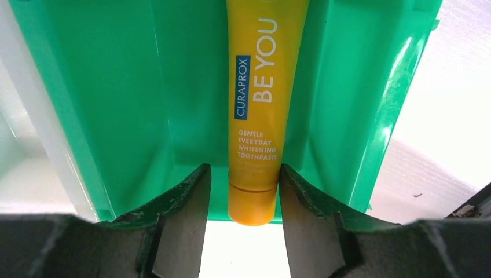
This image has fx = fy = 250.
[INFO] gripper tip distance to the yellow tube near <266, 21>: 3 inches
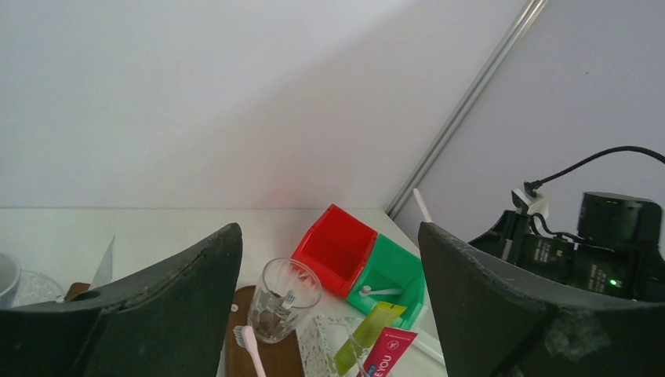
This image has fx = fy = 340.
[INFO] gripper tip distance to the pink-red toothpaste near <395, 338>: 12 inches
